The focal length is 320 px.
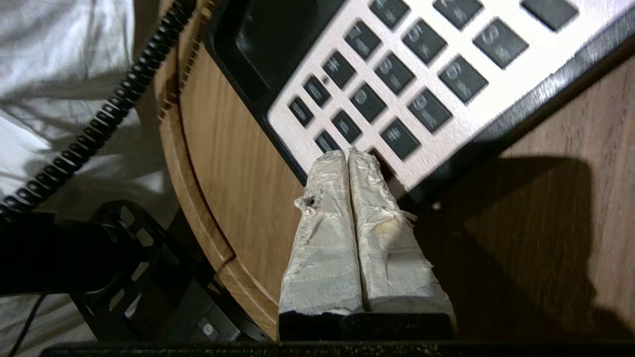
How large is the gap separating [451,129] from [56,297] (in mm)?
719

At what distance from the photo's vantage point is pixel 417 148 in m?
0.12

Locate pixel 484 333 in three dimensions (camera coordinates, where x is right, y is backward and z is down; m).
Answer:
(0.077, -0.147, 0.072)

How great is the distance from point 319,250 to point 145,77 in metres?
0.21

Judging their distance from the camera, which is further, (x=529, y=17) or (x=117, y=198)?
(x=117, y=198)

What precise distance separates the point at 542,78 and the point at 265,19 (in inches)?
5.19

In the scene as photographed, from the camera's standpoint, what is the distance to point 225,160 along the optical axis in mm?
224

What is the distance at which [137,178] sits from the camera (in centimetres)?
51.5

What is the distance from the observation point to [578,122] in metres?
0.13

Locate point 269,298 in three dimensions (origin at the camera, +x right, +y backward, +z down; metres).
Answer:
(-0.032, -0.204, 0.076)

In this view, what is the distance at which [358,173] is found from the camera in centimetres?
10.8

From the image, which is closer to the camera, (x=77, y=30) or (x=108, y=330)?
(x=77, y=30)

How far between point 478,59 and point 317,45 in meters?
0.07

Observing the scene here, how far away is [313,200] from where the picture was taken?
0.10 m

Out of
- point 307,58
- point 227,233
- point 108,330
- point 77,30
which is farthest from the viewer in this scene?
point 108,330

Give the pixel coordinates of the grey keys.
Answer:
[391, 75]

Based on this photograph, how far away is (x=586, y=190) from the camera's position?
129 mm

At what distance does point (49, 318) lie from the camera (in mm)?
578
